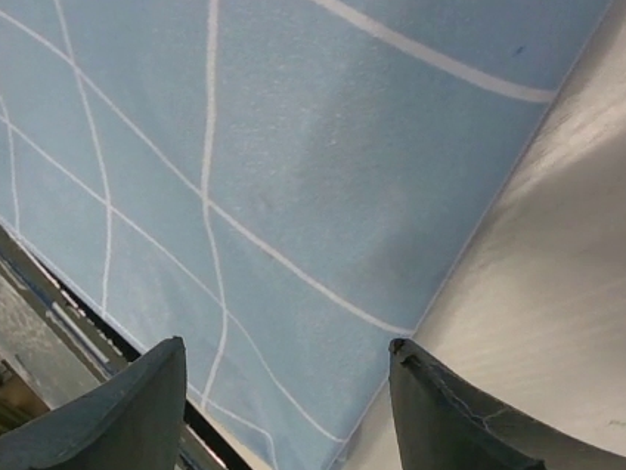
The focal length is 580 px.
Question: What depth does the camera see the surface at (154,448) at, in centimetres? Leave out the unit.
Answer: 10.9

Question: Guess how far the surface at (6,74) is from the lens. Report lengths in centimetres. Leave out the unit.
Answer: 27.8

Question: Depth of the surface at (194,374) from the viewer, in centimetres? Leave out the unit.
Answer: 31.6

